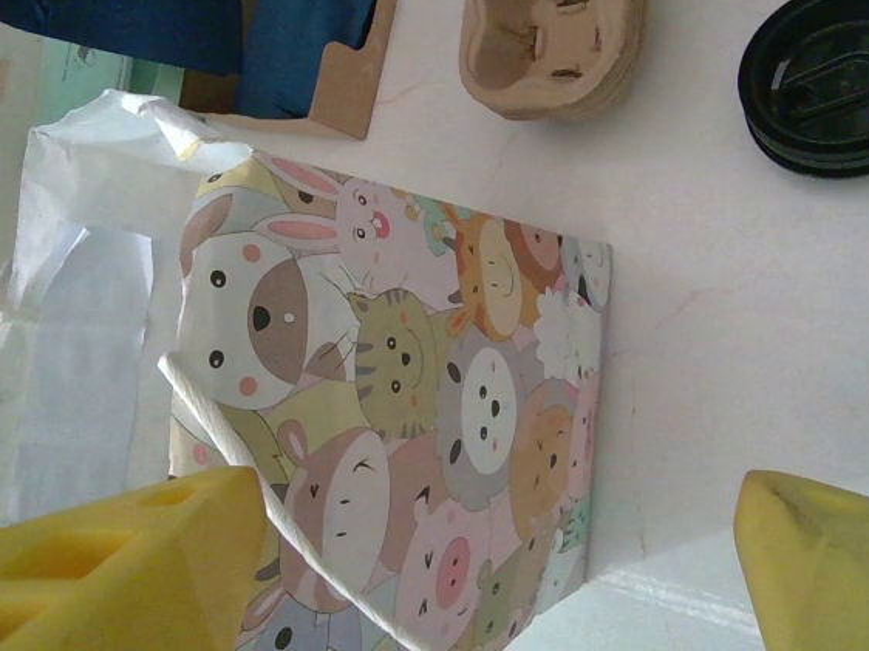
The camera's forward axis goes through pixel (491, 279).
1. Work out the vector from the gripper's fingertips to the brown pulp cup carrier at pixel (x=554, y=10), giving x, y, z in millimetres along the camera axes x right, y down, z forward.
(37, -200, 279)
2. Estimate the black lid's position minus the fingertip point, component-wise along the camera axes x right, y down, z forward, in millimetres.
(169, -131, 189)
